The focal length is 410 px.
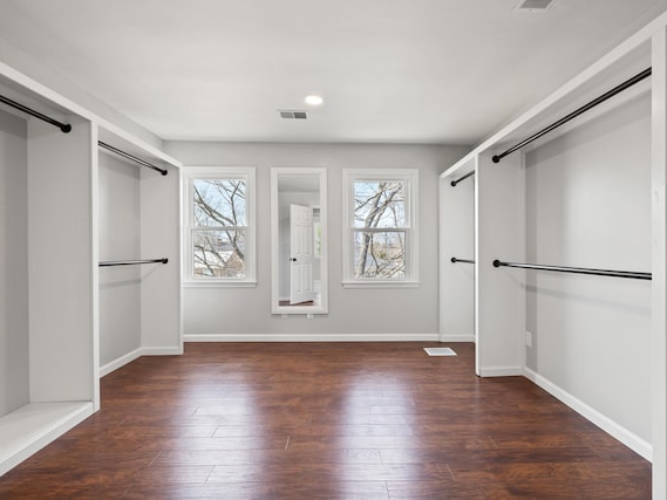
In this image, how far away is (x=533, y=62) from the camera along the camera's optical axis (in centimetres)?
278

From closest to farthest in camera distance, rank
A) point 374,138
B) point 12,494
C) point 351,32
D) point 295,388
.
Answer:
point 12,494 → point 351,32 → point 295,388 → point 374,138

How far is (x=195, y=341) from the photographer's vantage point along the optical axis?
4971 millimetres

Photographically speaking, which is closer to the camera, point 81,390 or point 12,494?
point 12,494

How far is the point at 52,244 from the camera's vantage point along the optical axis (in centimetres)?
277

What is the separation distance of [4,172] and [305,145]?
9.94ft

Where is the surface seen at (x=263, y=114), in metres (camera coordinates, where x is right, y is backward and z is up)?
(-0.66, -3.91, 1.28)

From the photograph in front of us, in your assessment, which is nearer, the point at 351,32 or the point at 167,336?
the point at 351,32

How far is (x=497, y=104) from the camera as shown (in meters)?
3.62

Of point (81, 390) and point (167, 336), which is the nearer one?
point (81, 390)

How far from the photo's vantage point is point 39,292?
108 inches

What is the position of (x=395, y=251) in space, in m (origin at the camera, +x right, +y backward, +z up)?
(0.78, -5.14, -0.01)

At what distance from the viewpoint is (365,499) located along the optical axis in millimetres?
1820

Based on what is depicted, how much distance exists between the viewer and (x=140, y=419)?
2.75 metres

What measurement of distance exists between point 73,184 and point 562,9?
311 cm

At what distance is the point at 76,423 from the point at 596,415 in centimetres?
327

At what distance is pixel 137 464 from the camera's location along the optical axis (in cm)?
218

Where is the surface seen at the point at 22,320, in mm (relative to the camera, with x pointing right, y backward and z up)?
(-1978, -2711, -448)

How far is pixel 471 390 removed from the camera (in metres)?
3.20

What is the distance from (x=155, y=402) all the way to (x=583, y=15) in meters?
3.68

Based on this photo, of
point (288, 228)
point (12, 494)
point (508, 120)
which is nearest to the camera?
point (12, 494)

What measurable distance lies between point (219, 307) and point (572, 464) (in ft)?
12.9

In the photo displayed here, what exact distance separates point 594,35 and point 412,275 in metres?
3.14
